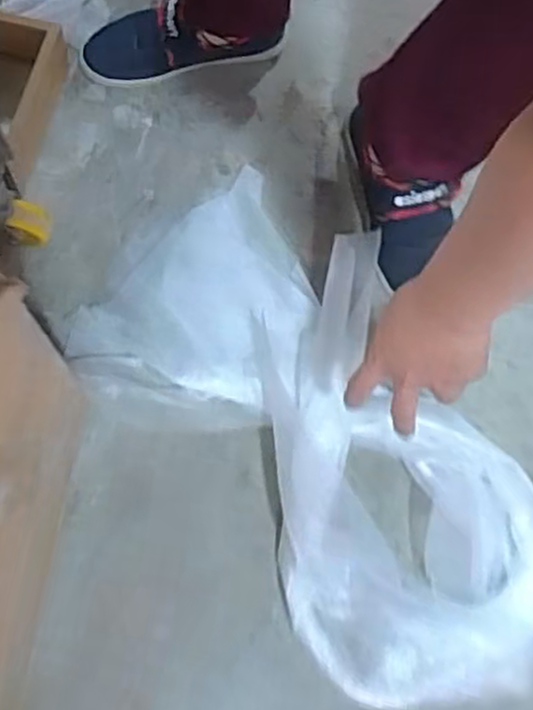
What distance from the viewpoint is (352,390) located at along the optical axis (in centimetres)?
62.5

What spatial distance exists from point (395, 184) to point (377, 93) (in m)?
0.097

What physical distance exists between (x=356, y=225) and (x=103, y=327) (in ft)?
1.004

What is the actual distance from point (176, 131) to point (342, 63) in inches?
8.80

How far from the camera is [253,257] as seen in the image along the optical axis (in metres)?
0.778

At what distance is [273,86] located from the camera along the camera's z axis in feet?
2.781

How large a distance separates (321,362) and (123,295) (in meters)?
0.214

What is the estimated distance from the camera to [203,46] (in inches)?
30.49

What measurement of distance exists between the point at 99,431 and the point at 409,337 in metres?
0.344

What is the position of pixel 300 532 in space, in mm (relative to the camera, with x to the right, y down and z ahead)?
(25, 149, 692)

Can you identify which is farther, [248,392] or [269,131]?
[269,131]

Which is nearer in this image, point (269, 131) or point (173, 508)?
point (173, 508)

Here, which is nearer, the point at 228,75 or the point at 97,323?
the point at 97,323

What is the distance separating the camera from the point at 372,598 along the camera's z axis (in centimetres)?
71.6

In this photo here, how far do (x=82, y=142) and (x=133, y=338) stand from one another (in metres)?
0.249

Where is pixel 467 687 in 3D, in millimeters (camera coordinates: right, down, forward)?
(155, 260, 683)

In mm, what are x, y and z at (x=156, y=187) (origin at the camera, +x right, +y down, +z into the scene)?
(-125, -193, 805)

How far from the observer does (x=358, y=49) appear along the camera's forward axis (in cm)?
87.4

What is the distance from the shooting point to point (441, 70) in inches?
25.04

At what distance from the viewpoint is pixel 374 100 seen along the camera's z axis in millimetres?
728

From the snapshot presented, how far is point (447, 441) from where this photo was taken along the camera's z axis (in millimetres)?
743
